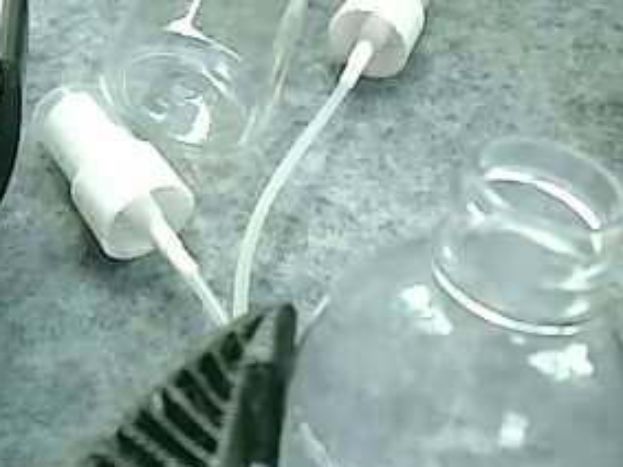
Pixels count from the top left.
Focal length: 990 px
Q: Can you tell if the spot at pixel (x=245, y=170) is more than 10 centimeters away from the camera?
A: Yes.
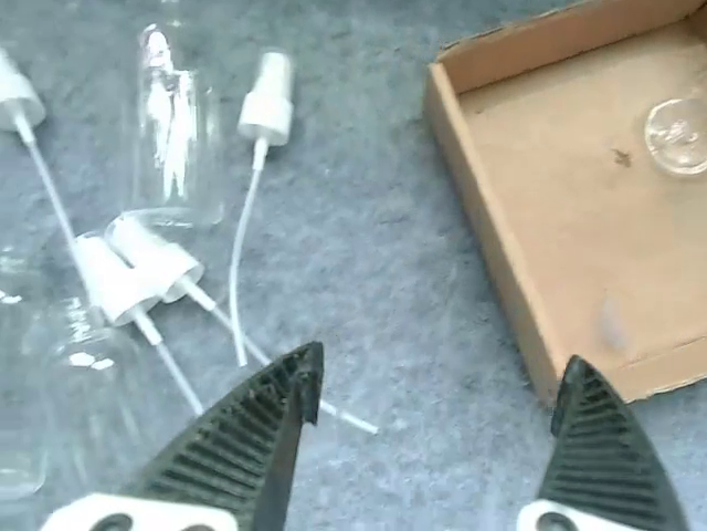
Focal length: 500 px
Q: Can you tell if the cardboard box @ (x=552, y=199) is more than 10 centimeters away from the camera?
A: Yes.
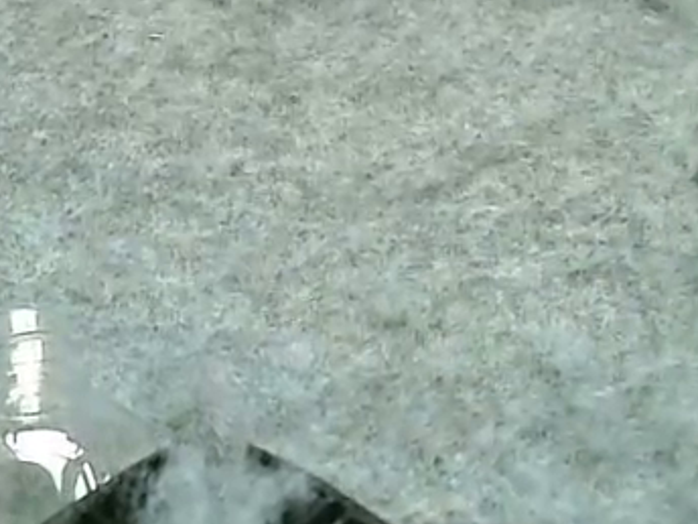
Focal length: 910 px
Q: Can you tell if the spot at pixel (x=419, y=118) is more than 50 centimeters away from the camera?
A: No.
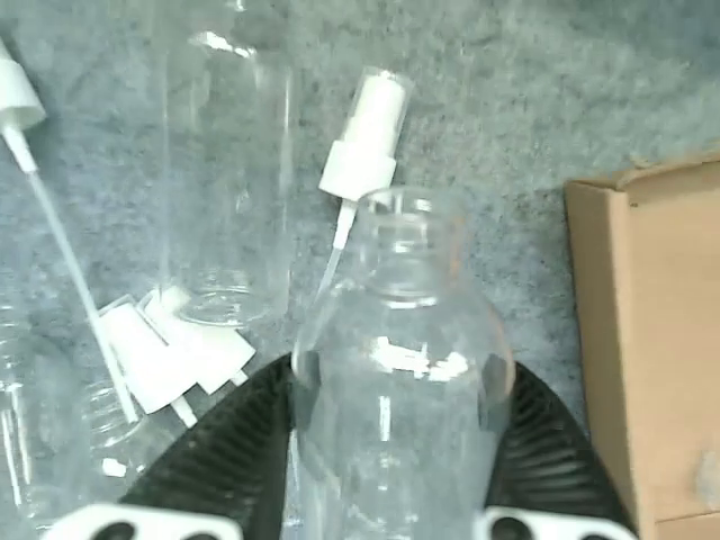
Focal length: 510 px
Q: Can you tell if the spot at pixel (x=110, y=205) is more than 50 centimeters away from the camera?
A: No.
